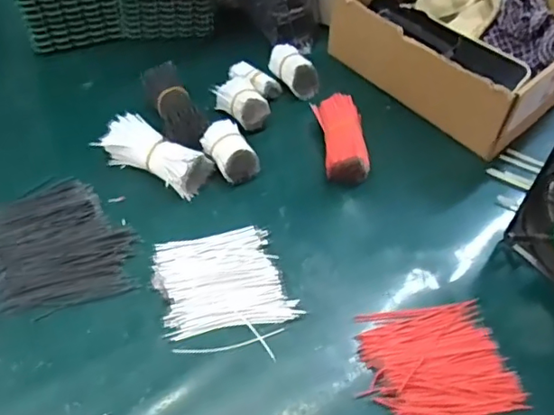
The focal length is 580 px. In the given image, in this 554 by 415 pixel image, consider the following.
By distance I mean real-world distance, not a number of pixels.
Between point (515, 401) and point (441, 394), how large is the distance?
5.2cm

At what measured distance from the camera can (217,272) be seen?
17.61 inches

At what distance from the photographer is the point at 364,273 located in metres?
0.462

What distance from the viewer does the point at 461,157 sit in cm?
55.1

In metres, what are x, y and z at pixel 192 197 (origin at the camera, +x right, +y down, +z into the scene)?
(-0.073, -0.009, 0.503)

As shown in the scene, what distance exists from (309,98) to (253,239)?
0.610ft

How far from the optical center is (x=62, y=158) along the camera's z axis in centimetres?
51.8

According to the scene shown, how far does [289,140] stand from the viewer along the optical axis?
1.836 feet

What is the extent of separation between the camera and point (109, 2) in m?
0.590

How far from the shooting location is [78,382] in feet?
1.294

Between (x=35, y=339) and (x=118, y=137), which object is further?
(x=118, y=137)

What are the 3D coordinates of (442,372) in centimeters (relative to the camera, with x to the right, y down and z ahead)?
(11.5, 11.5, 40.4)

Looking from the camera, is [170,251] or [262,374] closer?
[262,374]

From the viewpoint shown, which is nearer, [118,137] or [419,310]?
[419,310]

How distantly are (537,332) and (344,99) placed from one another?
10.55 inches

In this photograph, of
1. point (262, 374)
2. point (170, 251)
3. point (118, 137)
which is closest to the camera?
point (262, 374)

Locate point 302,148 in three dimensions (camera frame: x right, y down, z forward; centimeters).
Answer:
(2.4, -5.6, 54.9)

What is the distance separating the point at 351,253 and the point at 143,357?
182mm

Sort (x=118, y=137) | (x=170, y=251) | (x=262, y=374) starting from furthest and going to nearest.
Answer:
(x=118, y=137) > (x=170, y=251) > (x=262, y=374)

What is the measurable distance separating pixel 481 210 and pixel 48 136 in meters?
0.400

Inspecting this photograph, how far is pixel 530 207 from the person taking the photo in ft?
1.506

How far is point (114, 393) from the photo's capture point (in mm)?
390

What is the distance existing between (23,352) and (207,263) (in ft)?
0.470
